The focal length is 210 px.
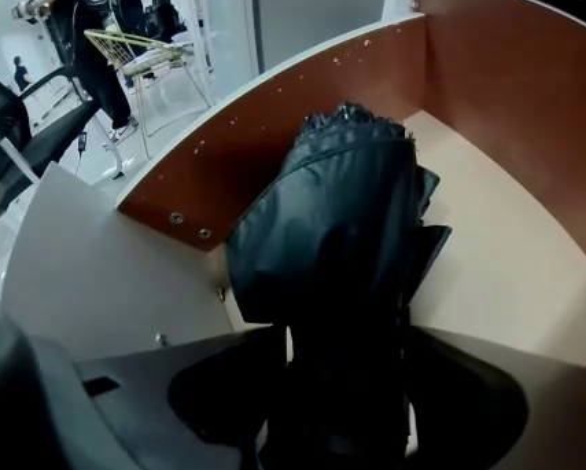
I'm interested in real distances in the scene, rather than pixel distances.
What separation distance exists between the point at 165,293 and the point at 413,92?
258 mm

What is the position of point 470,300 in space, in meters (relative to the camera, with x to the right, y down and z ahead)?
(0.113, 0.046, 0.101)

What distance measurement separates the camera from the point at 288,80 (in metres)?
0.11

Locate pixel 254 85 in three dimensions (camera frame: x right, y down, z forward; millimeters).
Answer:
(-27, -89, 111)

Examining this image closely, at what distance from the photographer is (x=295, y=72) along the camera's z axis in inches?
4.30

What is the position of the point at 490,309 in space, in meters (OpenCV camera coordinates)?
(0.125, 0.053, 0.092)

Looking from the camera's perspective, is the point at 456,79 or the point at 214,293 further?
the point at 214,293

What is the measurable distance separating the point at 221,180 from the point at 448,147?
0.19m

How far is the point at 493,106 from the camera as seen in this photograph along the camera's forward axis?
0.09 m

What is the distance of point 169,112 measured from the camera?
1.32 metres

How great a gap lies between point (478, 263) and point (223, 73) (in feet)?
2.68

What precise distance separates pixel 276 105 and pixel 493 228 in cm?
17.7

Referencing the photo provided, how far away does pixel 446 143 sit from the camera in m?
0.14

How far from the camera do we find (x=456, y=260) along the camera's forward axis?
11.2cm

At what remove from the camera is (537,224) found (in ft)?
0.29

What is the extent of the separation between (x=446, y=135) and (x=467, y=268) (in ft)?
0.41

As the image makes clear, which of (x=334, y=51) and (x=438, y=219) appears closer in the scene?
(x=334, y=51)

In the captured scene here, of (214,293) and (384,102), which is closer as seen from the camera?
(384,102)

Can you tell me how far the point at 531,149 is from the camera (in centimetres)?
7.6

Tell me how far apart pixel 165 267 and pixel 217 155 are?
0.09m

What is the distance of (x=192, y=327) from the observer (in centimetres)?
13.8
